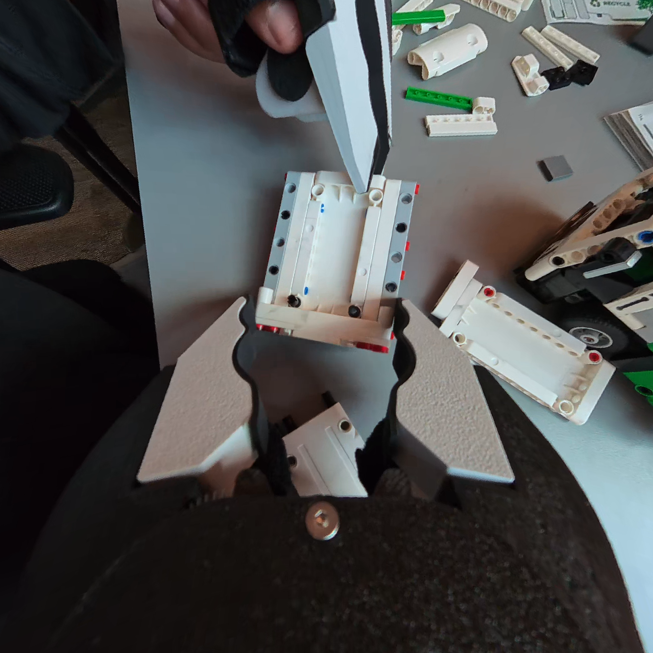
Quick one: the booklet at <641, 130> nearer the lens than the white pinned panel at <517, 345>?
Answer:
nope
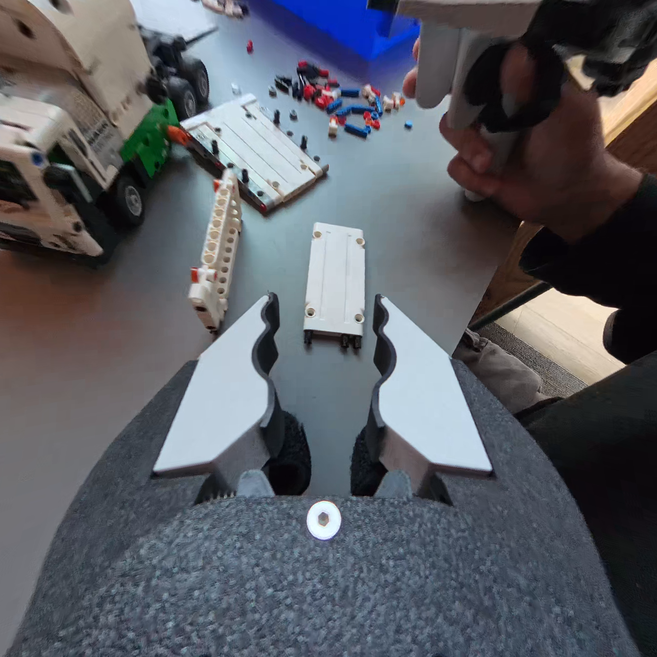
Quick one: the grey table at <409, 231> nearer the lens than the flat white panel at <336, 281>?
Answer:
nope
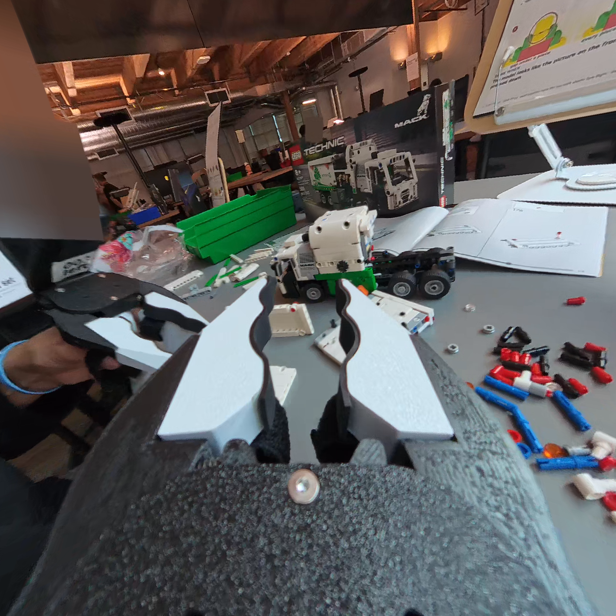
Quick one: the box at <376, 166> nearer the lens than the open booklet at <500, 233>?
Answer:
nope
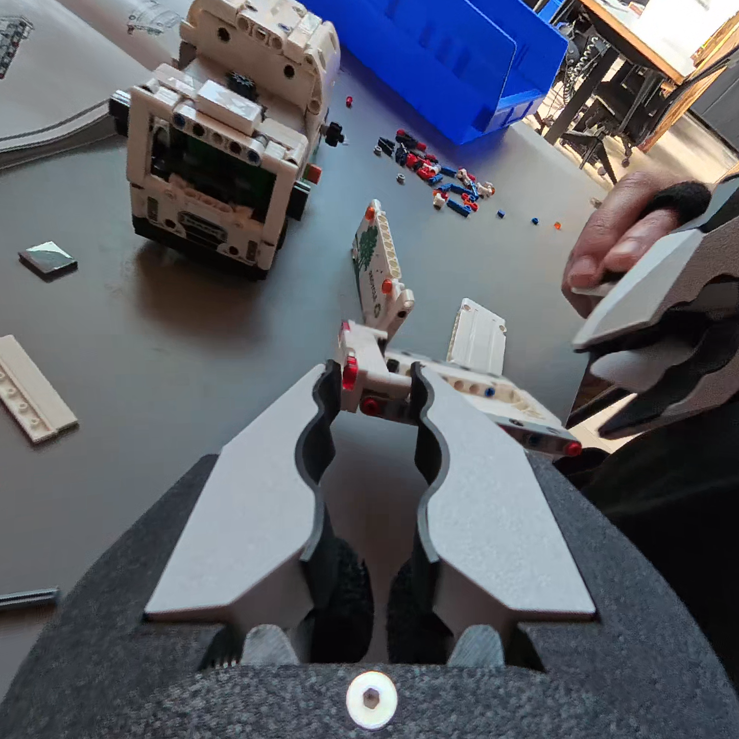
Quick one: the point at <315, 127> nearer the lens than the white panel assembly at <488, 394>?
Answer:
nope
